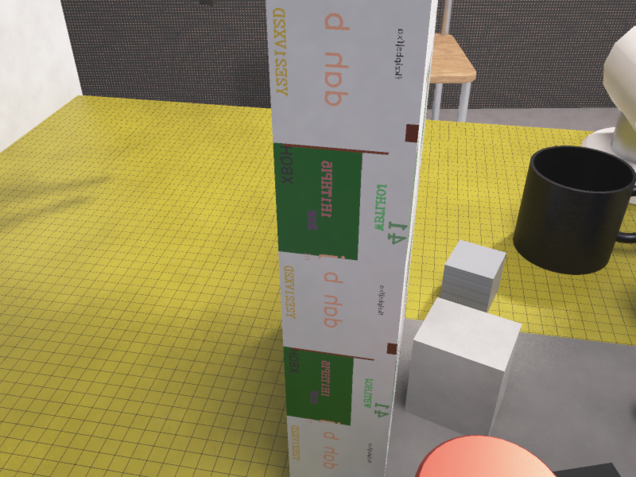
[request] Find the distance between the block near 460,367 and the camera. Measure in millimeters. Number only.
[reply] 379
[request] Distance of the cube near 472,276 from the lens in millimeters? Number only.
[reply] 495
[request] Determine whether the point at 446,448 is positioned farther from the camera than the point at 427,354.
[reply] no
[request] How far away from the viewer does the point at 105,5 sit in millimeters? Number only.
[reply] 2460
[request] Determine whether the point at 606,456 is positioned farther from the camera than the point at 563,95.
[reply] no
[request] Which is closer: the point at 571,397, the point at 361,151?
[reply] point at 361,151
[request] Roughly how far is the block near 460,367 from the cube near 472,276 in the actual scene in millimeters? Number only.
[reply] 132
